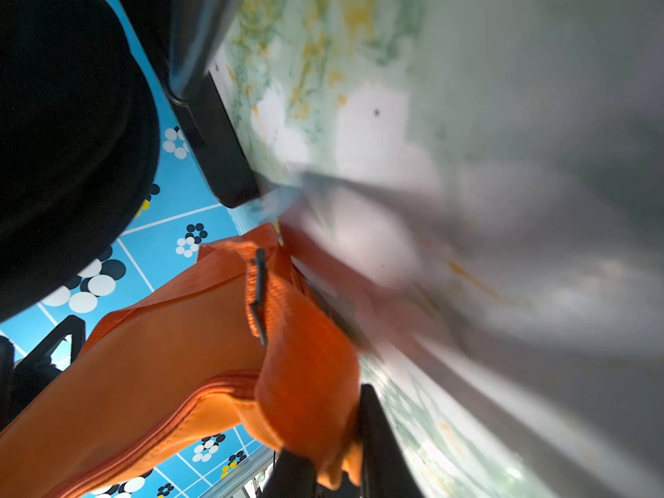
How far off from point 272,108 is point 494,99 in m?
0.08

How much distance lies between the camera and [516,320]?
50mm

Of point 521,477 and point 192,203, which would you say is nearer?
point 521,477

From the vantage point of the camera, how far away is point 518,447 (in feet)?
0.22

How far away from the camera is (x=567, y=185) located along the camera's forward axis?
0.113 ft

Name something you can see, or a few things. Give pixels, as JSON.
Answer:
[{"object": "strap", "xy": [295, 345]}]

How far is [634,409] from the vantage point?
0.134 ft

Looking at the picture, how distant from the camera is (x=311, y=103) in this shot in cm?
7.4

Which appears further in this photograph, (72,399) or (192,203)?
(192,203)

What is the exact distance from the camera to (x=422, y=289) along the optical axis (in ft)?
0.23

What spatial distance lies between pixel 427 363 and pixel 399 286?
0.03 meters

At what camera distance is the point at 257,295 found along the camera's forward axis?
10.8cm

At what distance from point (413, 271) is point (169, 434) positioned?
11.4 cm

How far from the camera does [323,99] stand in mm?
68

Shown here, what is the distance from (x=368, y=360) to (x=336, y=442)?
2.69 inches

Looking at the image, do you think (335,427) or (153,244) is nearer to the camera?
(335,427)

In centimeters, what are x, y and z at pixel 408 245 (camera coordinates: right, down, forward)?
(1.8, -0.1, 6.6)

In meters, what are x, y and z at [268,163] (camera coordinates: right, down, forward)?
(-0.030, -0.038, 0.131)
